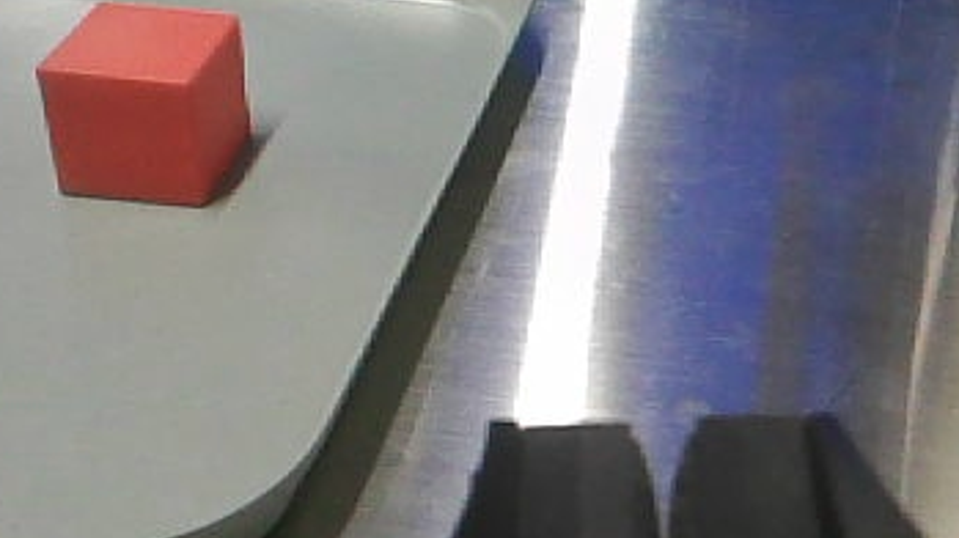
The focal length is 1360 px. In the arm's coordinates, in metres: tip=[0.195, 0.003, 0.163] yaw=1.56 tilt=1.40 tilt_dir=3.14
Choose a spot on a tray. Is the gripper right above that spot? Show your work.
Tray: pixel (53, 388)
Going straight down, the gripper lands: below the image
Gap right in the image ≈ -0.123 m
Gap up in the image ≈ 0.128 m
Image right, in the arm's axes = (cos(yaw), sin(yaw)) = (cos(1.56), sin(1.56)) = (0.011, 1.000)
Image up, in the arm's axes = (-sin(yaw), cos(yaw)) = (-1.000, 0.011)
Move = gap right × image right + gap up × image up = -0.123 × (0.011, 1.000) + 0.128 × (-1.000, 0.011) = (-0.129, -0.122) m
Goal = tip + move = (0.195, 0.003) + (-0.129, -0.122) = (0.066, -0.119) m
Distance to move = √((-0.129)² + (-0.122)²) = 0.178 m
Lined up (within 0.02 m)? 0.178 ≥ 0.02, so no
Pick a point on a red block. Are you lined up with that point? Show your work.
Red block: pixel (147, 80)
Going straight down, the gripper lands: below the image
Gap right in the image ≈ -0.117 m
Gap up in the image ≈ 0.191 m
Image right, in the arm's axes = (cos(yaw), sin(yaw)) = (cos(1.56), sin(1.56)) = (0.011, 1.000)
Image up, in the arm's axes = (-sin(yaw), cos(yaw)) = (-1.000, 0.011)
Move = gap right × image right + gap up × image up = -0.117 × (0.011, 1.000) + 0.191 × (-1.000, 0.011) = (-0.192, -0.115) m
Goal = tip + move = (0.195, 0.003) + (-0.192, -0.115) = (0.003, -0.112) m
Distance to move = √((-0.192)² + (-0.115)²) = 0.224 m
Lined up (within 0.02 m)? 0.224 ≥ 0.02, so no
